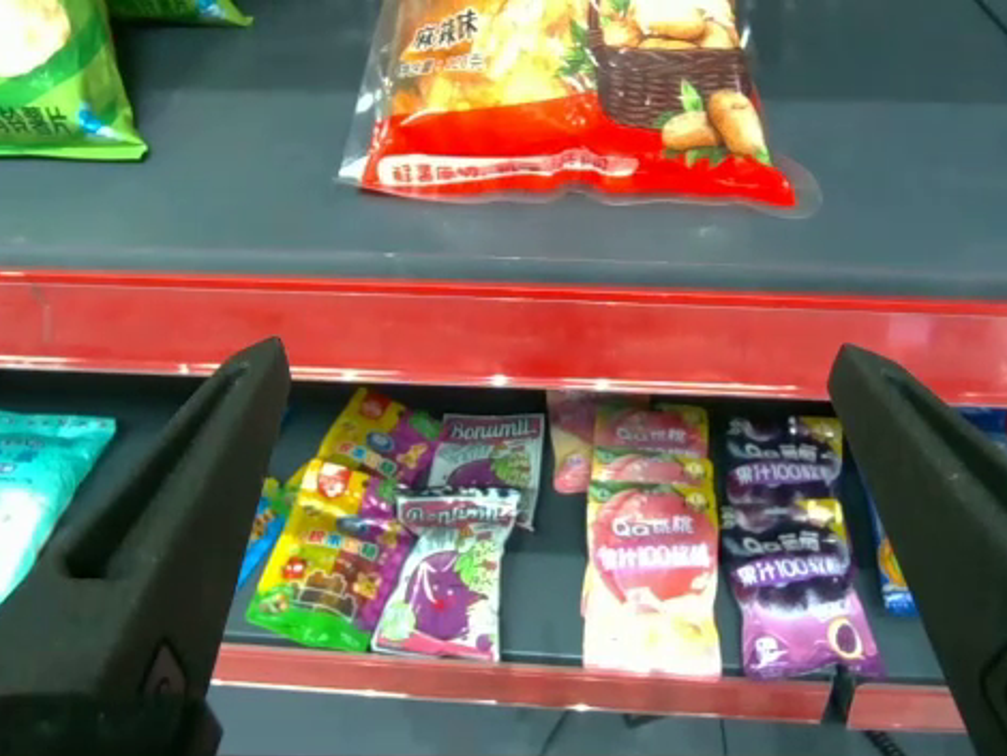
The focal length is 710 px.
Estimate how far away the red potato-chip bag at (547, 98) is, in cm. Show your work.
Real size ≈ 16.3 cm
Endpoints: (364, 92), (760, 107)
Apparent size = sqrt((760 - 364)^2 + (107 - 92)^2) = 396 px
Depth = focal length * real size / apparent size = 710 * 16.3 / 396 = 29.2 cm
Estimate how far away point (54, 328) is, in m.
0.279
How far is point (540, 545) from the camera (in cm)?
64.3
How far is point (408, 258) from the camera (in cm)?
26.7
